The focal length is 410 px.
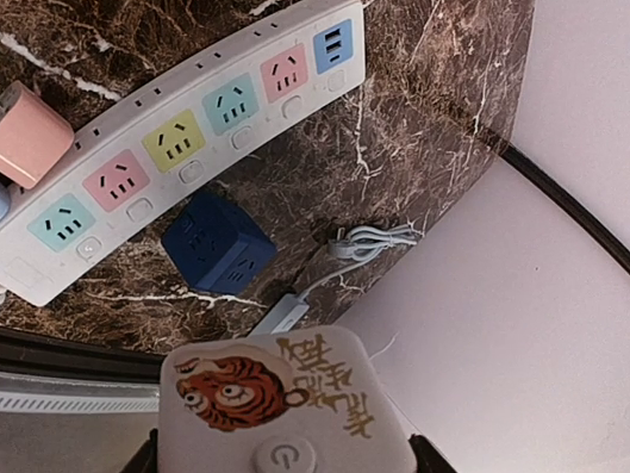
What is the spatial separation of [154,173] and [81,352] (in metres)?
0.229

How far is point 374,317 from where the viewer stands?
89.7 cm

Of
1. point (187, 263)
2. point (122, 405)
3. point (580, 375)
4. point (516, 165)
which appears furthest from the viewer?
point (516, 165)

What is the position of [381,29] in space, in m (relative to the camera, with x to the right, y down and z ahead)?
(0.060, -0.179, 0.322)

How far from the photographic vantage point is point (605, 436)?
0.663 meters

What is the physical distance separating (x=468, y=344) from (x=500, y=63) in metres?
0.569

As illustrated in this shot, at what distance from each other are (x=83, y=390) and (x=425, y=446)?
435 mm

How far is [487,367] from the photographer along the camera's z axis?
0.795 m

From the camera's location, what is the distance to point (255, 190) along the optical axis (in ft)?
1.197

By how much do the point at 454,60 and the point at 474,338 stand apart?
0.602 m

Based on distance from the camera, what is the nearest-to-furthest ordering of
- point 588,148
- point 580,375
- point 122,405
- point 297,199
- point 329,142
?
point 329,142, point 297,199, point 122,405, point 588,148, point 580,375

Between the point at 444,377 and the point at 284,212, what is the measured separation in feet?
1.952

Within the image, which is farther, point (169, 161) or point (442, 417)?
point (442, 417)

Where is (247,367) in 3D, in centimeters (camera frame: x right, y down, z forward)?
(-1.7, 3.3, 9.9)

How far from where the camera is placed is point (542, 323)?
2.596 ft

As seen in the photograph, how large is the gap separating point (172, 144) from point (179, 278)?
18.1 centimetres

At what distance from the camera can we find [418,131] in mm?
502

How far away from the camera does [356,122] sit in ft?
1.305

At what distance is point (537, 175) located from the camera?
88.0cm

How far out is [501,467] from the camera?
710mm

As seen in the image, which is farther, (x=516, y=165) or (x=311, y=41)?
(x=516, y=165)

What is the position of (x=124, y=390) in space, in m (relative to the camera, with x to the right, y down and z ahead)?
(-0.237, 0.193, 0.449)
